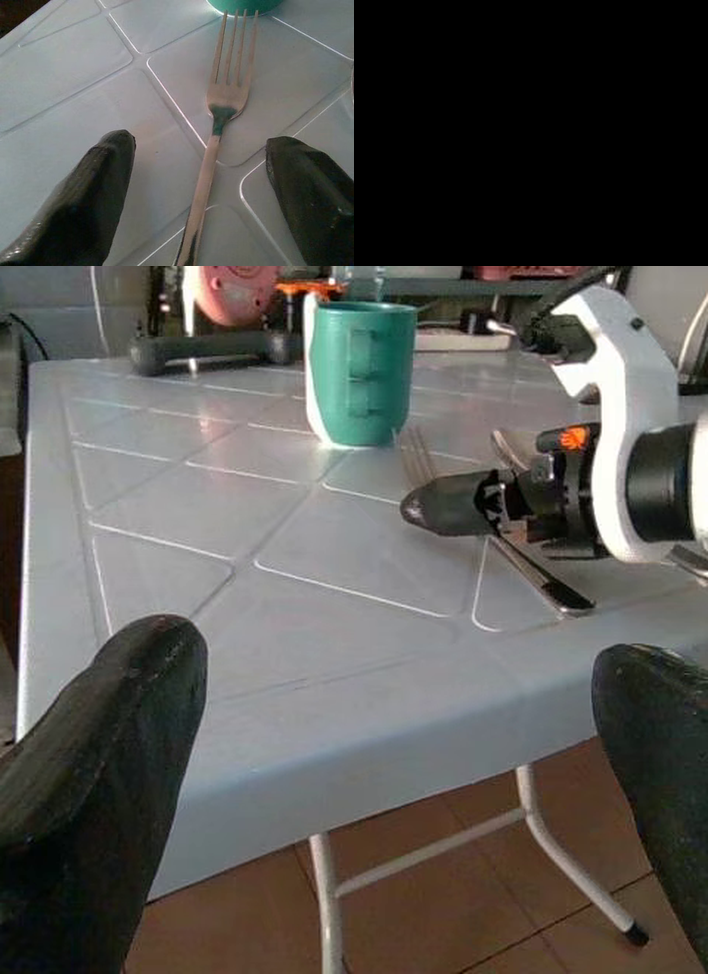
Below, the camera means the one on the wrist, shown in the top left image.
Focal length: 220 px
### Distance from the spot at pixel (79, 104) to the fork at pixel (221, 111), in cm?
8.2

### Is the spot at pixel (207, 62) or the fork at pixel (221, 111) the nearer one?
fork at pixel (221, 111)

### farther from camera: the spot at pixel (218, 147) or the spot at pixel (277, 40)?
spot at pixel (277, 40)

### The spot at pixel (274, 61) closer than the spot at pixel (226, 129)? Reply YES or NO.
NO

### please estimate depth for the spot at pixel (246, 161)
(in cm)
10.6

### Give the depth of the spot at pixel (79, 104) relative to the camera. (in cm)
13.1

